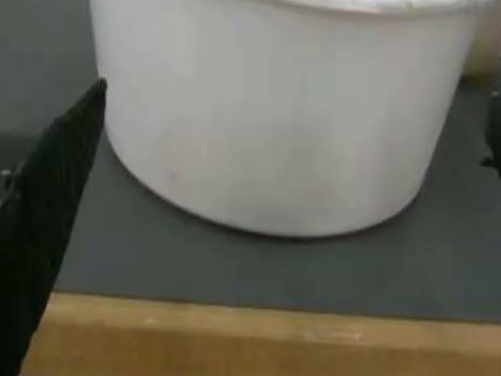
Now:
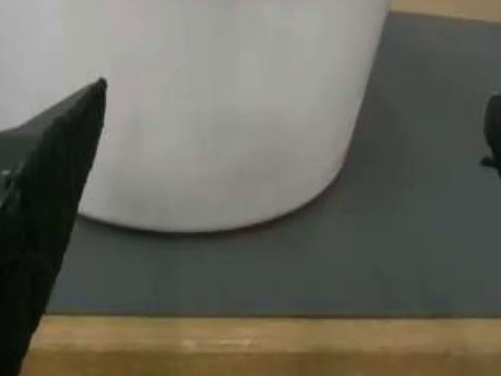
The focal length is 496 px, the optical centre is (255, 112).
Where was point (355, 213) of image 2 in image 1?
[439, 228]
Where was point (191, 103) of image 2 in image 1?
[305, 124]
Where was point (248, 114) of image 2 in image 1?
[353, 136]
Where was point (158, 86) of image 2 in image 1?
[279, 108]
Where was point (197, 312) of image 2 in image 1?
[309, 310]
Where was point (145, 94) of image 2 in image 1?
[266, 115]
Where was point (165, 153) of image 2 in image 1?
[278, 167]
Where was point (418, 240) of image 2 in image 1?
[500, 257]
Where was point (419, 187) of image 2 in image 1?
[496, 207]
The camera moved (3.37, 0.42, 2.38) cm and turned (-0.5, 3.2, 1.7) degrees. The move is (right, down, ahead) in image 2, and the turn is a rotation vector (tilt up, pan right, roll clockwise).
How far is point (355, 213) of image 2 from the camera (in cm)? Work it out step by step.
Same point in image 1: (439, 228)
Lens distortion: small, but non-square pixels can throw off triangulation
Depth ≈ 23.6 cm
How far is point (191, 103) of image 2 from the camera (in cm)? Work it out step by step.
Same point in image 1: (305, 124)
Lens distortion: small
Corrected for the turn = (305, 124) rotated by (0.5, -3.2, -1.7) degrees = (277, 119)
Parallax in x = 277 − 191 = 86 px
Pixels from centre = 277 − 255 = 22 px
Depth = (focal length × move right − pixels from centre × move ahead) / parallax = (496 × 3.37 − 22 × 2.38) / 86 = (1671.52 − 52.36) / 86 = 1619.16 / 86 = 18.8 cm
